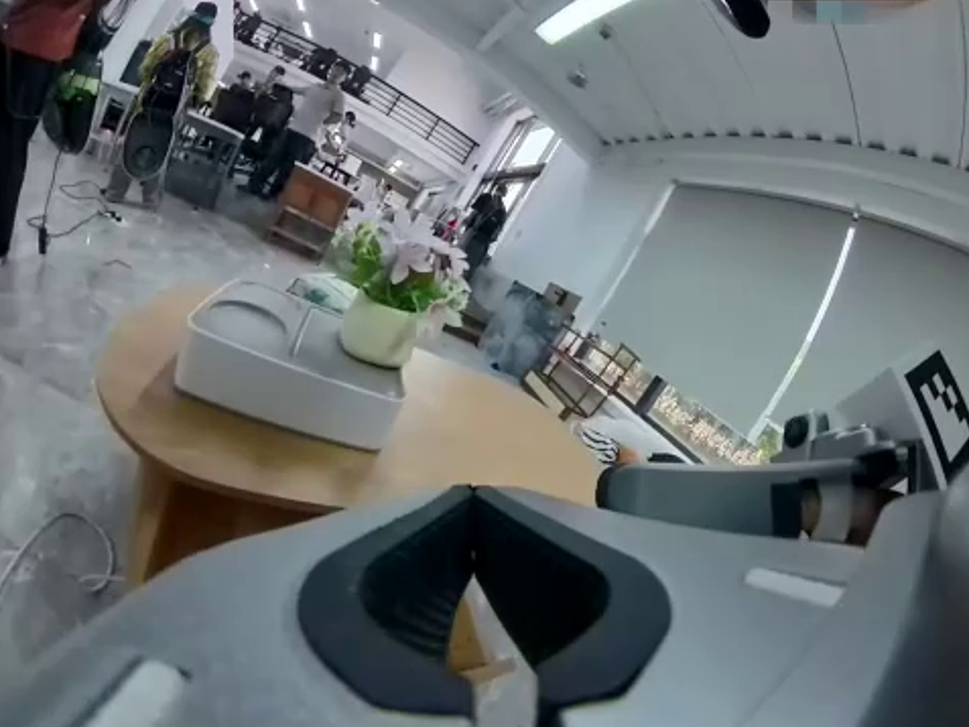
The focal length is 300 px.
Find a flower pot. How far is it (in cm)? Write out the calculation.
Position in the image: (376, 334)
Endpoints: (344, 320), (412, 346)
Size in the image = √((412 - 344)² + (346 - 320)²) = 73 px
Actual size ≈ 9.5 cm
Depth = focal length × actual size / size in the image = 300 × 9.5 / 73 = 39.0 cm
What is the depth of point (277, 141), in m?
2.443
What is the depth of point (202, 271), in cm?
136.2
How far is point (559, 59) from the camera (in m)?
2.283
